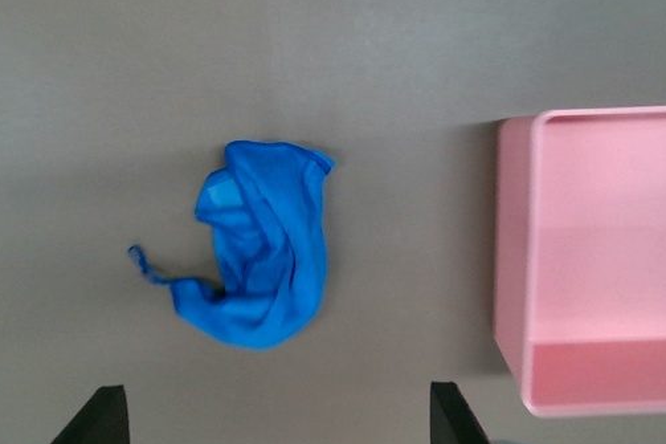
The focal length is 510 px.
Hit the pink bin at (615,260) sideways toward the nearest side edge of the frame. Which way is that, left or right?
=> Right.
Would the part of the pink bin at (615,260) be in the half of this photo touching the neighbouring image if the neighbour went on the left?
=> No.
